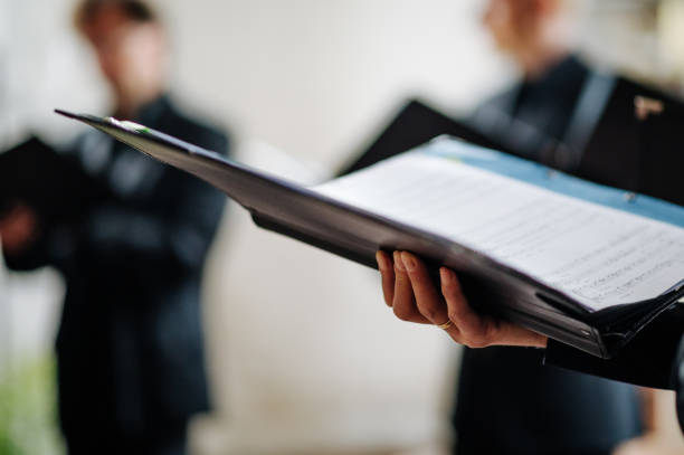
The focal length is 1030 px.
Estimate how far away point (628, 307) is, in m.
0.565
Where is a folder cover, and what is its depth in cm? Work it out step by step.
Location: (433, 245)
Endpoints: (57, 111), (678, 299)
Apparent size = sqrt((678 - 57)**2 + (299 - 111)**2) = 649 px
Real size ~ 37.0 cm
Depth = focal length * real size / apparent size = 1030 * 37.0 / 649 = 58.7 cm
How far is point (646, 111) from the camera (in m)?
0.752
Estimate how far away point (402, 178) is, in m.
0.686
